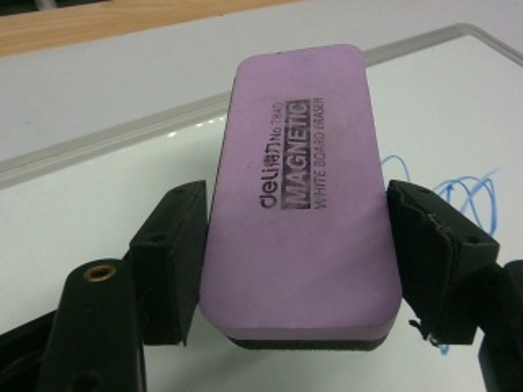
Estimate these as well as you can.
Q1. Tell me the distance from the camera to the purple magnetic eraser seen at (299, 283). (in millimetres)
A1. 85 mm

Q2. Tell me the distance from the camera to the whiteboard seen at (492, 136). (in millimetres)
A2. 251 mm

Q3. Judging by the image, how wide do you think the purple magnetic eraser seen at (299, 283) is in millimetres?
A3. 47 mm

Q4. how far apart the purple magnetic eraser seen at (299, 283) and the whiteboard seen at (492, 136)
(in millimetres)
A4. 236 mm

